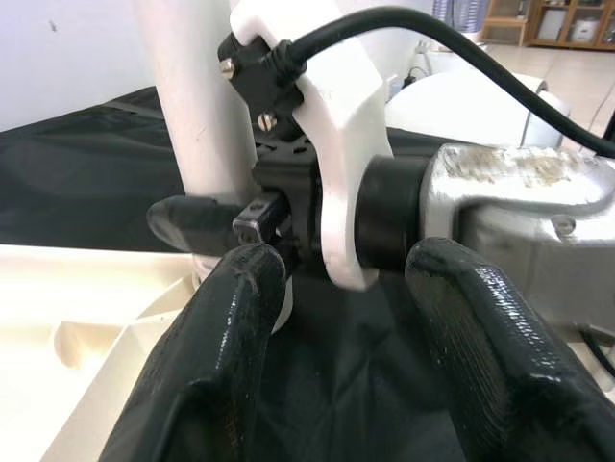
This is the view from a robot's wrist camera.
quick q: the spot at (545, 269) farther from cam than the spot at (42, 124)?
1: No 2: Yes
1
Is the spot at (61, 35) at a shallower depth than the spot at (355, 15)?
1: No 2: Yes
1
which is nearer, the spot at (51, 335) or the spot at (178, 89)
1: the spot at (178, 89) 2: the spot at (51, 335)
1
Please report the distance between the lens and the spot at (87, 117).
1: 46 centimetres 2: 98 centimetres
1
